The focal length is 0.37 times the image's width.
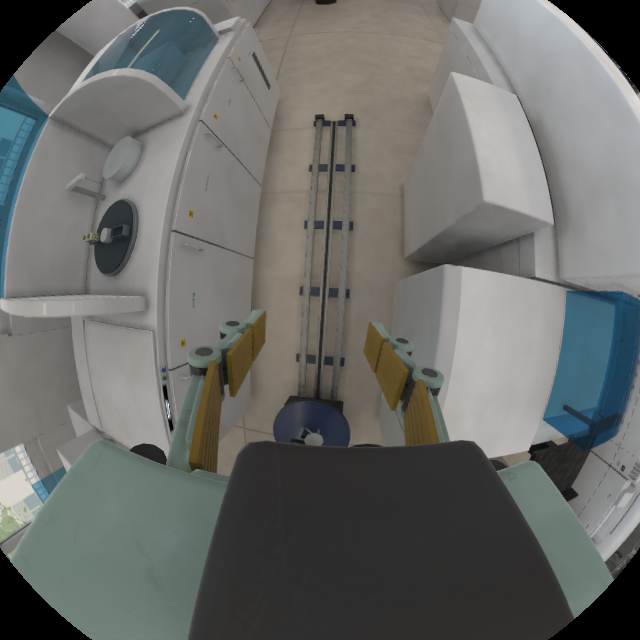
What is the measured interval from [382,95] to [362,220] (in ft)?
4.113

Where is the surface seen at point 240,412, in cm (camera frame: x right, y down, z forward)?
(-51.0, 59.4, 138.4)

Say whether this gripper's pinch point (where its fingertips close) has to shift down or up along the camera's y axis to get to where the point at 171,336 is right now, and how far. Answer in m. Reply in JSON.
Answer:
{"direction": "down", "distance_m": 0.043}

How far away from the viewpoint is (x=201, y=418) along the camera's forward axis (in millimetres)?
78

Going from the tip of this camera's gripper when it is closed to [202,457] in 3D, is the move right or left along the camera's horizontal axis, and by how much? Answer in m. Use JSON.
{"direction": "left", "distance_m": 0.036}

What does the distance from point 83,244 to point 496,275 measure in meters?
1.678

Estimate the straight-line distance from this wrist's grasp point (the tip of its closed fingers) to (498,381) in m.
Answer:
0.687

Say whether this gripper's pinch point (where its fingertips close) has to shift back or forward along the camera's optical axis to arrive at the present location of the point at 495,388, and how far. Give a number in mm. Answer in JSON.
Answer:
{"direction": "forward", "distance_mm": 369}

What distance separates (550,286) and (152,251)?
4.517ft

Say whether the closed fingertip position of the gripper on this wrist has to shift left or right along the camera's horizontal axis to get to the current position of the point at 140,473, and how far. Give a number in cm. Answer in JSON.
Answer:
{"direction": "left", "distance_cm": 3.2}

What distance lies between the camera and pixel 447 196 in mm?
668

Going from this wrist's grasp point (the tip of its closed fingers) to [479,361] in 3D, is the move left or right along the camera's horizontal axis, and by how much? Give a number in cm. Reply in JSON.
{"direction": "right", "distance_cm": 46.8}

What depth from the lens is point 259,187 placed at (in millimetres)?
1368

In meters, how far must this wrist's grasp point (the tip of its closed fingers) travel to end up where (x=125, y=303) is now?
0.741

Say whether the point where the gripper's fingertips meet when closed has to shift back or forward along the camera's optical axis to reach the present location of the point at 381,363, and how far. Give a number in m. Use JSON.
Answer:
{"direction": "back", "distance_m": 0.028}

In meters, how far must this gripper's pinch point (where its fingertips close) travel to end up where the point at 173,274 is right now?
0.777

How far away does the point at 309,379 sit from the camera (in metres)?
1.587

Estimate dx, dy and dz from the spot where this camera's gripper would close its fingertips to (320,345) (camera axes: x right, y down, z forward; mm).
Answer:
(6, 147, 1321)

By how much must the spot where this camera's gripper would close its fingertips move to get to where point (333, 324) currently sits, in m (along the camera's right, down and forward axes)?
(0.090, 0.011, 1.325)

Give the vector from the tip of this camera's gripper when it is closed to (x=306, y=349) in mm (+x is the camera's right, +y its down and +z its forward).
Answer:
(-85, 174, 1332)
